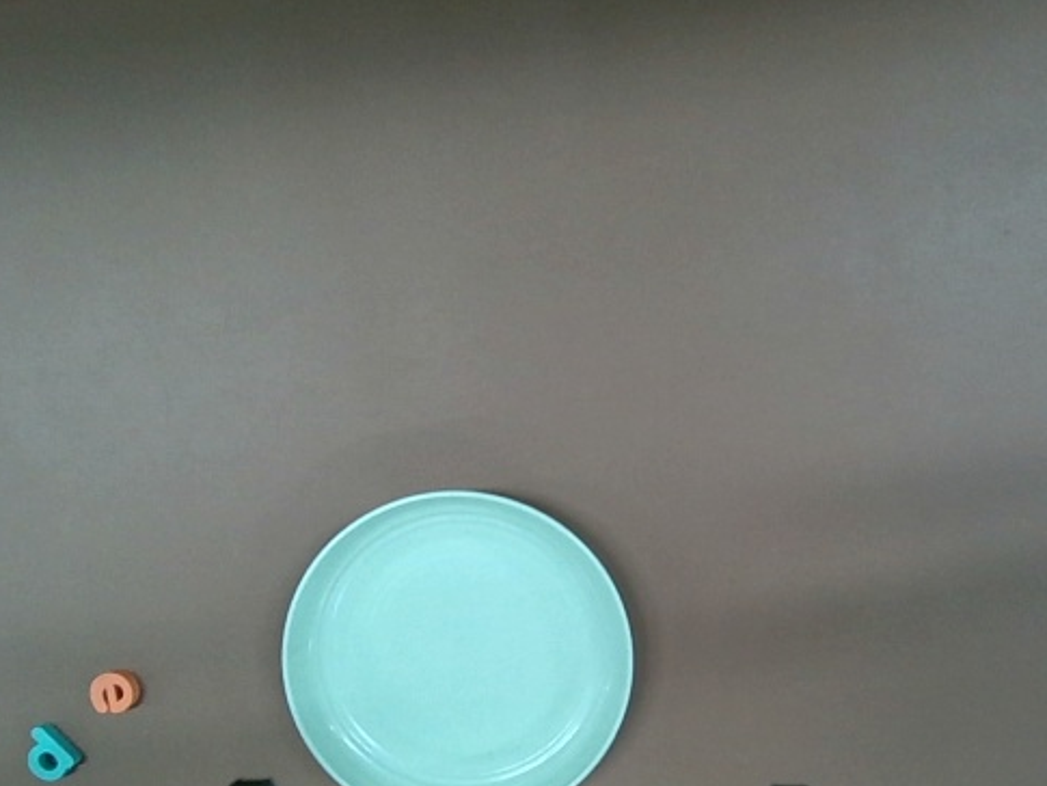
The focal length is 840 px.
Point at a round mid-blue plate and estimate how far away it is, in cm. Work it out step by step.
Position in the image: (458, 642)
Edge pixels: (283, 659), (631, 659)
Size in the image = 631 − 283 = 348 px
Physical size ≈ 19.8 cm
Depth = focal length × physical size ÷ size in the image = 840 × 19.8 ÷ 348 = 47.8 cm
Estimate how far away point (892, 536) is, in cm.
49.2
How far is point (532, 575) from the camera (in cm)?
48.8
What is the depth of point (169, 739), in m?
0.50
